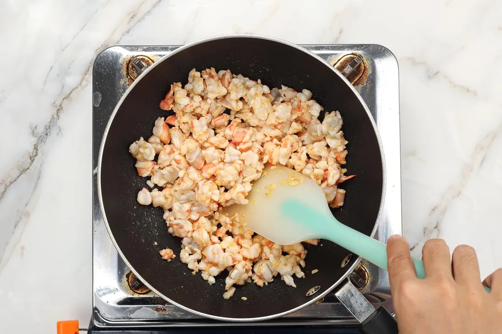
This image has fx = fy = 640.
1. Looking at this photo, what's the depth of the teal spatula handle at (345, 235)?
53.6 cm.
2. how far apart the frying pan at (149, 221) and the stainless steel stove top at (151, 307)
8.4 cm.
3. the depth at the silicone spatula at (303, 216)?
56.2 cm.
